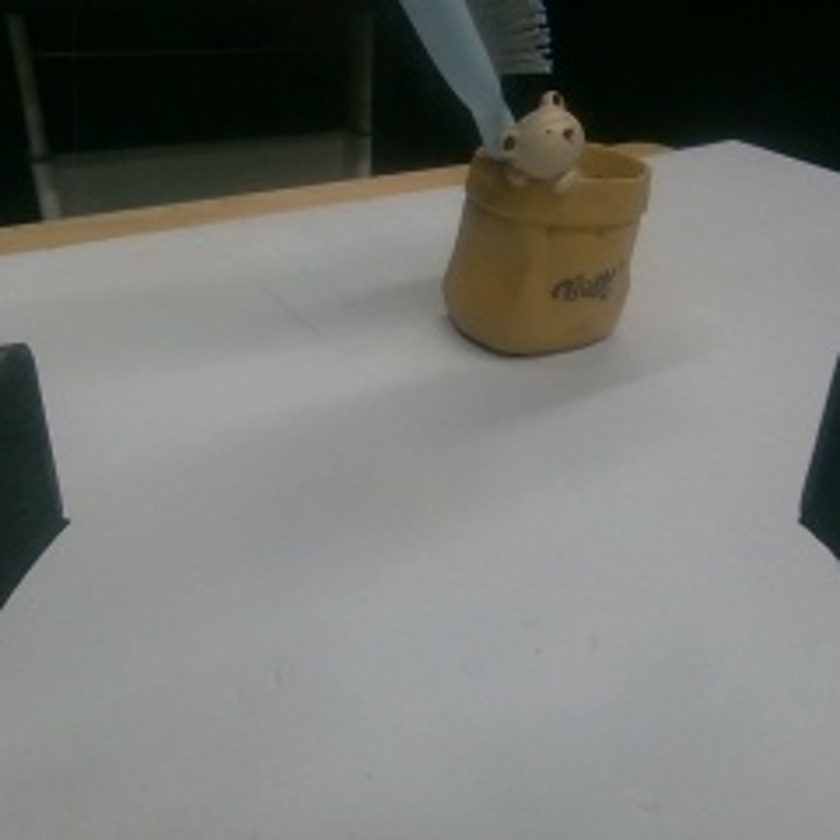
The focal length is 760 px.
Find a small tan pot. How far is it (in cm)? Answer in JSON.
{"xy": [544, 253], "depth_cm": 46.3}
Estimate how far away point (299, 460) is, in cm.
41.0
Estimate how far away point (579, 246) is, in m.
0.462
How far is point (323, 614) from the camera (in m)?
0.317
